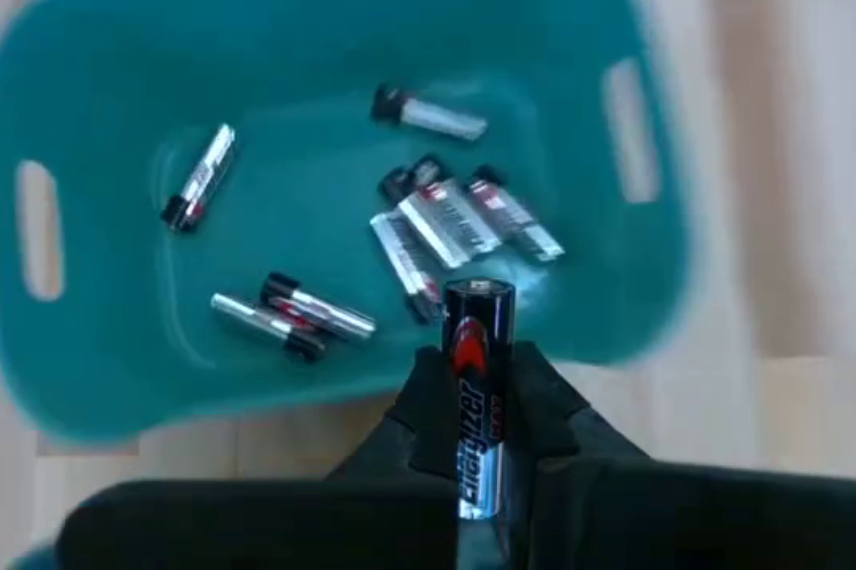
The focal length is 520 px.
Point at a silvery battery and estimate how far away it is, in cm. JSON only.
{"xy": [439, 188], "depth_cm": 22.3}
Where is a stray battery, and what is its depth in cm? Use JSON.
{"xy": [185, 205], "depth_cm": 22.8}
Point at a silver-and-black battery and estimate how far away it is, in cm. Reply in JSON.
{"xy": [507, 213], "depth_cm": 21.9}
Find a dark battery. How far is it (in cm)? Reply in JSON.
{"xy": [478, 331], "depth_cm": 9.5}
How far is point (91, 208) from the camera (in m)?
0.196
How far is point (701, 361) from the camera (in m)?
0.219
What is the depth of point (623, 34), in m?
0.164
